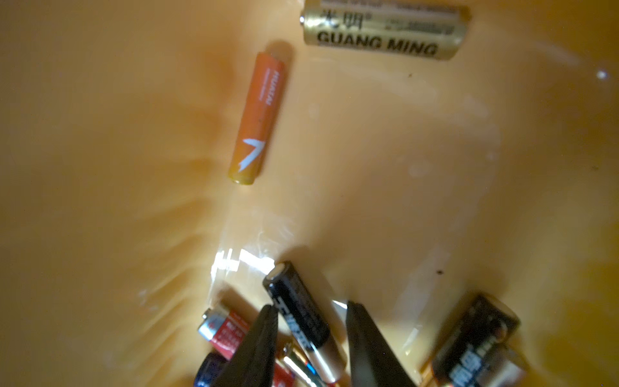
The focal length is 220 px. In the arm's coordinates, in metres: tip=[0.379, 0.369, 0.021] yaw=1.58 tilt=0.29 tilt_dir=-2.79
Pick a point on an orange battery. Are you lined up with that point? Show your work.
Orange battery: at (258, 117)
Where the gripper would land: (309, 316)
Offset right in the picture ≈ -0.017 m
Offset up in the picture ≈ 0.077 m
Picture right, in the arm's axes = (cos(yaw), sin(yaw)) = (cos(1.58), sin(1.58)) = (-0.009, 1.000)
Picture up, in the arm's axes = (-sin(yaw), cos(yaw)) = (-1.000, -0.009)
Move = offset right × picture right + offset up × picture up = -0.017 × (-0.009, 1.000) + 0.077 × (-1.000, -0.009) = (-0.077, -0.018) m
New position = tip + move = (0.379, 0.369) + (-0.077, -0.018) = (0.302, 0.351) m
Distance to move = √((-0.077)² + (-0.018)²) = 0.079 m
Lined up (within 0.02 m)? 0.079 ≥ 0.02, so no
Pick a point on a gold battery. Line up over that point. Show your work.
Gold battery: at (385, 30)
Where the gripper would land: (309, 316)
Offset right in the picture ≈ 0.023 m
Offset up in the picture ≈ 0.099 m
Picture right, in the arm's axes = (cos(yaw), sin(yaw)) = (cos(1.58), sin(1.58)) = (-0.009, 1.000)
Picture up, in the arm's axes = (-sin(yaw), cos(yaw)) = (-1.000, -0.009)
Move = offset right × picture right + offset up × picture up = 0.023 × (-0.009, 1.000) + 0.099 × (-1.000, -0.009) = (-0.099, 0.022) m
New position = tip + move = (0.379, 0.369) + (-0.099, 0.022) = (0.280, 0.391) m
Distance to move = √((-0.099)² + 0.022²) = 0.101 m
Lined up before moving (within 0.02 m)? 0.101 ≥ 0.02, so no
